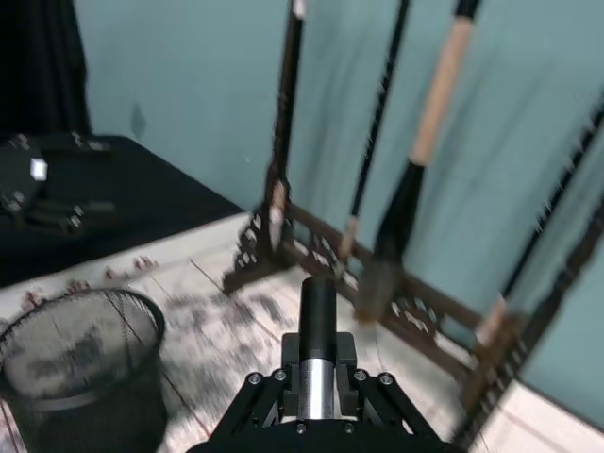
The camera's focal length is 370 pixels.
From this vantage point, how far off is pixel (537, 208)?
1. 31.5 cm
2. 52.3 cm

1

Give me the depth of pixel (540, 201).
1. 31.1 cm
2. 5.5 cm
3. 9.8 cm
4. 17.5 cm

1

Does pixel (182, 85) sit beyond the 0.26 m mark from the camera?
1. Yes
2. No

1

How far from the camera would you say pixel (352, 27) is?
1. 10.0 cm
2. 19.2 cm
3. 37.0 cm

3

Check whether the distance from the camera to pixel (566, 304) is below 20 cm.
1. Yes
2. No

2

